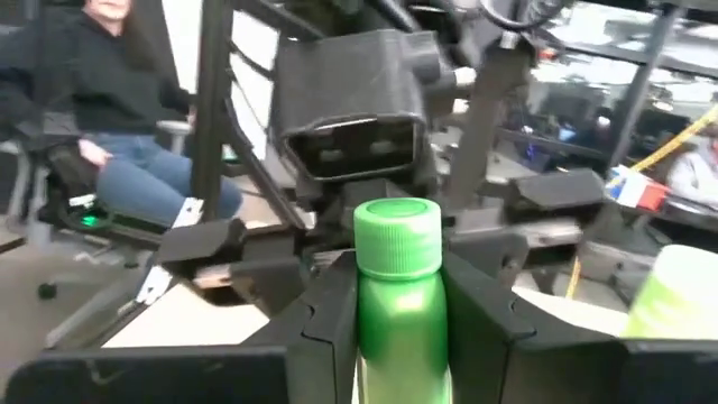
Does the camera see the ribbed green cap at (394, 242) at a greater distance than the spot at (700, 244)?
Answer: No.
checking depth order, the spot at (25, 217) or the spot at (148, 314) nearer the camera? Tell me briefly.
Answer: Should be the spot at (148, 314).
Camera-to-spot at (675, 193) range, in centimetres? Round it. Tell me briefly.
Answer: It's roughly 234 centimeters from the lens.
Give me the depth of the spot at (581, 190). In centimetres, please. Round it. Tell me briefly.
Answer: Close to 14 centimeters.
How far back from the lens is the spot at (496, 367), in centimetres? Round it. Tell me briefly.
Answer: That's 6 centimeters.
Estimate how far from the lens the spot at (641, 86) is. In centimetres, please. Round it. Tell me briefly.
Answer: Somewhere near 303 centimeters.
